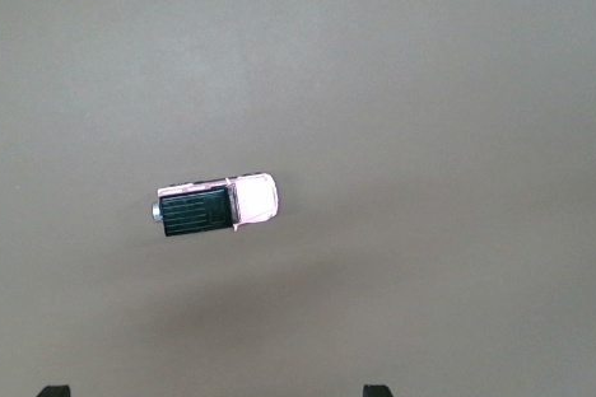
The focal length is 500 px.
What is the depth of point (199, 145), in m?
0.540
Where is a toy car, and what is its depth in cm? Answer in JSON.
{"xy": [241, 200], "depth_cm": 52.3}
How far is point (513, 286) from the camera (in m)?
0.579
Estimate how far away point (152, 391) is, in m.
0.582
